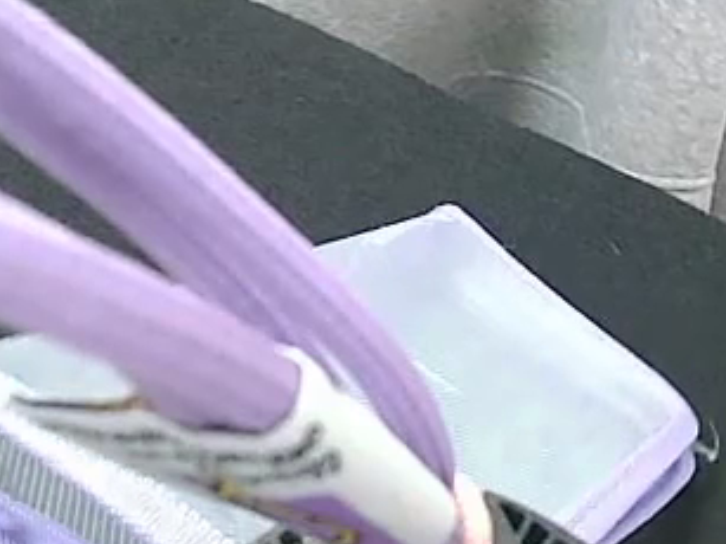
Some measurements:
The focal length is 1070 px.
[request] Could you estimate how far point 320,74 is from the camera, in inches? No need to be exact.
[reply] Close to 16 inches.
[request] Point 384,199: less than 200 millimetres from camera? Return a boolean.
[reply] false
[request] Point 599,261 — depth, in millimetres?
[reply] Around 379 millimetres.
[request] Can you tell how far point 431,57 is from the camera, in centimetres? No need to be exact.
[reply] Maybe 65 centimetres.
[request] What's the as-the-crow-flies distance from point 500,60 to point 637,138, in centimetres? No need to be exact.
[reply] Around 11 centimetres.
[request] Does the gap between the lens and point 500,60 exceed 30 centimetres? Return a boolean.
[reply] true
